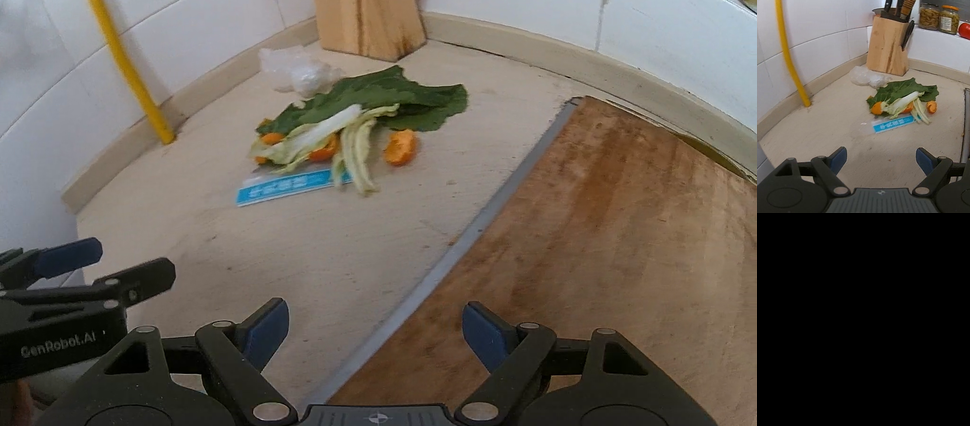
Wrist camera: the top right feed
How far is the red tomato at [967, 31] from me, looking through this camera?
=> The red tomato at [967, 31] sits about 332 mm away.
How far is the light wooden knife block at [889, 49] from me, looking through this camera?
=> The light wooden knife block at [889, 49] sits about 436 mm away.
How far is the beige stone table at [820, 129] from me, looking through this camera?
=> The beige stone table at [820, 129] sits about 299 mm away.
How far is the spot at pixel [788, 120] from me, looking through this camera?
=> The spot at pixel [788, 120] sits about 337 mm away.
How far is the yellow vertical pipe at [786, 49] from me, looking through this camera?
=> The yellow vertical pipe at [786, 49] sits about 299 mm away.
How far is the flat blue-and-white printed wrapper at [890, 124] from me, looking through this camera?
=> The flat blue-and-white printed wrapper at [890, 124] sits about 280 mm away.
